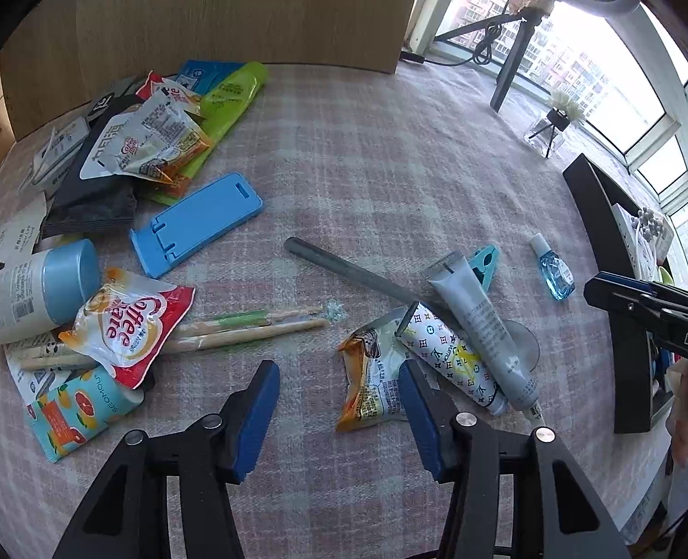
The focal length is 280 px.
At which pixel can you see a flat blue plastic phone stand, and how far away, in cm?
(195, 221), 13.9 cm

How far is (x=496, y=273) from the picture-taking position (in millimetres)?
169

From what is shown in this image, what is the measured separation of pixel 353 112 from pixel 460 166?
0.10 metres

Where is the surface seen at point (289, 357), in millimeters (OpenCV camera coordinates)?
(-26, 37, 126)

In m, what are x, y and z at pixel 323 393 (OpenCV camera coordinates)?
(-0.010, 0.053, 0.123)

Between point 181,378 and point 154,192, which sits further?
point 154,192

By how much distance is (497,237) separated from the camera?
184mm

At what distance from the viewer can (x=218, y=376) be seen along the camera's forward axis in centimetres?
11.6

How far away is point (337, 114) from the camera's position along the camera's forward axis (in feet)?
0.66

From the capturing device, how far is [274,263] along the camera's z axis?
0.471 feet

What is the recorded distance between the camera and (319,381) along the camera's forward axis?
4.91 inches

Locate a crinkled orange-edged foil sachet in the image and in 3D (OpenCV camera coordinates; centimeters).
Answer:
(368,380), at (1.1, 4.5, 11.8)

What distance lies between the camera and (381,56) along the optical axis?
9.32 inches

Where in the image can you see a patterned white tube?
[450,353]

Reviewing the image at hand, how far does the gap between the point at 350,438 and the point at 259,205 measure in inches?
5.24

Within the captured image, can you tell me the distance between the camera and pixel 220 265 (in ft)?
0.45

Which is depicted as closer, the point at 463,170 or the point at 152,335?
the point at 152,335

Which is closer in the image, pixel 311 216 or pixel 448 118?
pixel 311 216

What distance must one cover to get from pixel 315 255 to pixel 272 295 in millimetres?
31

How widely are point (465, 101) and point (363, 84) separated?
136 millimetres
